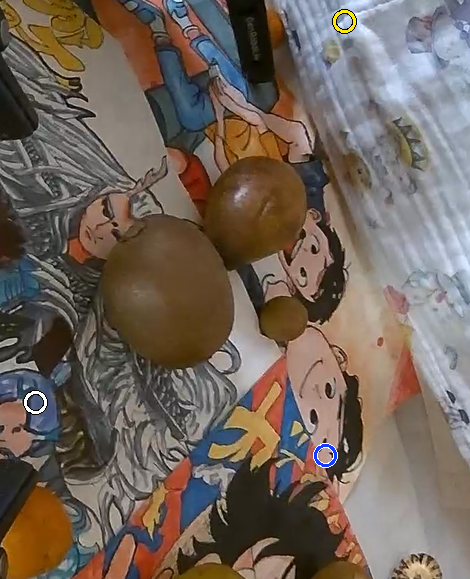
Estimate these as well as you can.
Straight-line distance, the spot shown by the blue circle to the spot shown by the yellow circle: 284 mm.
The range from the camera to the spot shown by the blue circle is 321 mm.
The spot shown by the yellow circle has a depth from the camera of 282 mm.
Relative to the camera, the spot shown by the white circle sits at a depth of 170 mm.
